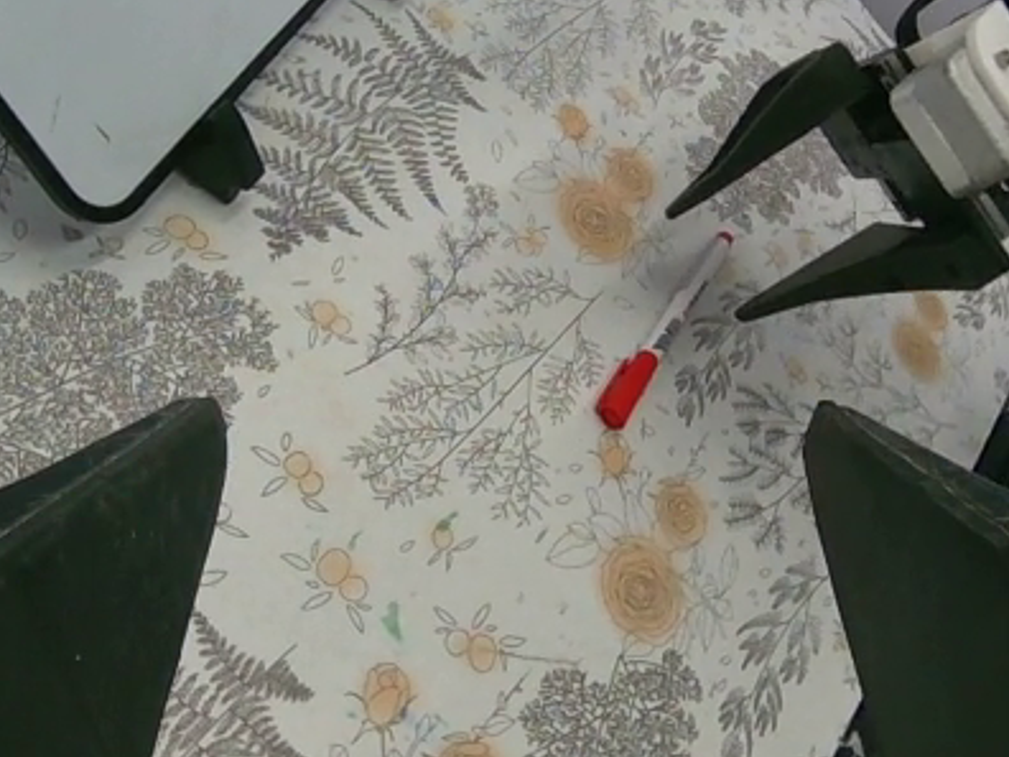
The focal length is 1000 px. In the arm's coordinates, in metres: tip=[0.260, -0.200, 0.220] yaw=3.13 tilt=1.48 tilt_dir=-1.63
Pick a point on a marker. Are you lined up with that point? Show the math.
Marker: at (628, 383)
Spot straight below the gripper: (173, 682)
Offset right in the image ≈ 0.161 m
Offset up in the image ≈ 0.141 m
Image right, in the arm's axes = (cos(yaw), sin(yaw)) = (cos(3.13), sin(3.13)) = (-1.000, 0.012)
Image up, in the arm's axes = (-sin(yaw), cos(yaw)) = (-0.012, -1.000)
Move = offset right * image right + offset up * image up = 0.161 * (-1.000, 0.012) + 0.141 * (-0.012, -1.000) = (-0.163, -0.139) m
Target = tip + move = (0.260, -0.200) + (-0.163, -0.139) = (0.097, -0.339) m
Length of the move = sqrt((-0.163)^2 + (-0.139)^2) = 0.214 m
Lined up (within 0.02 m)? 0.214 >= 0.02, so no
